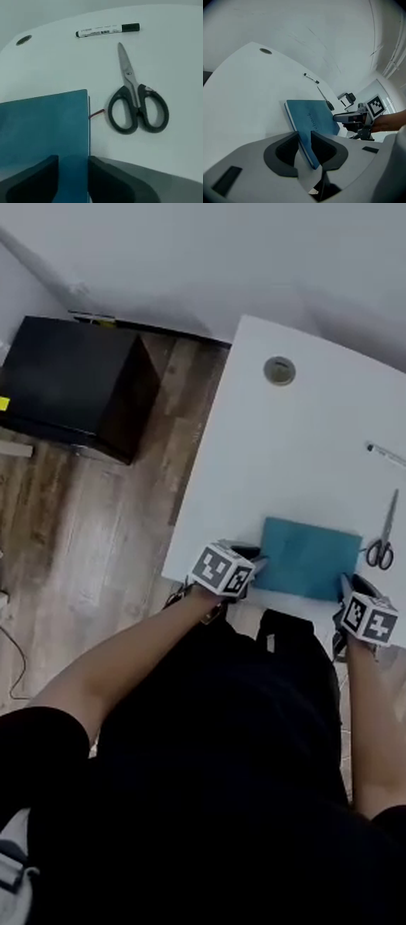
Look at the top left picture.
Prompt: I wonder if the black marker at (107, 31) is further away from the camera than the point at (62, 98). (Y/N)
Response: Y

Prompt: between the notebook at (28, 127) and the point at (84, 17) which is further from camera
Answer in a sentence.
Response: Between the notebook at (28, 127) and the point at (84, 17), the one lying at greater depth is the point at (84, 17).

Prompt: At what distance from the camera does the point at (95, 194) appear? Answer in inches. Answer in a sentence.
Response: The estimated depth of the point at (95, 194) from the camera is 3.5 inches.

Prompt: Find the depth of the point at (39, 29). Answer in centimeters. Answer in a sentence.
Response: Looking through the camera, the point at (39, 29) is about 38.9 centimeters away.

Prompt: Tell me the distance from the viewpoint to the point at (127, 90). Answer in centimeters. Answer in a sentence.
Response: Seen from the camera, the point at (127, 90) lies at a depth of 15.5 centimeters.

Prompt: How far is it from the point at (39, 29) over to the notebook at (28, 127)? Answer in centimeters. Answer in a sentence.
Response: The real-world distance between the point at (39, 29) and the notebook at (28, 127) is approximately 43.9 centimeters.

